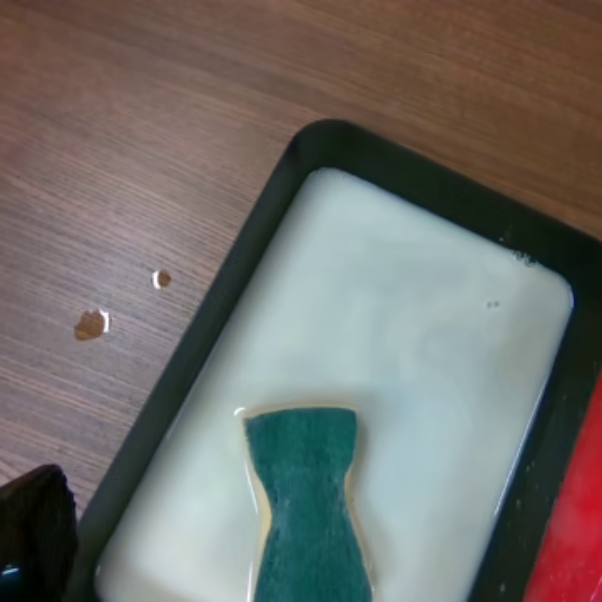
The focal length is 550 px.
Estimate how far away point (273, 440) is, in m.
0.252
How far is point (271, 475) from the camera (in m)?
0.251
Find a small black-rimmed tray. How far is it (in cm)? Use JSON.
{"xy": [413, 303], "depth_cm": 30.3}
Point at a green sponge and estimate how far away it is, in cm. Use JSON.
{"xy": [301, 440], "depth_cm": 25.2}
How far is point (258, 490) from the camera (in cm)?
27.4
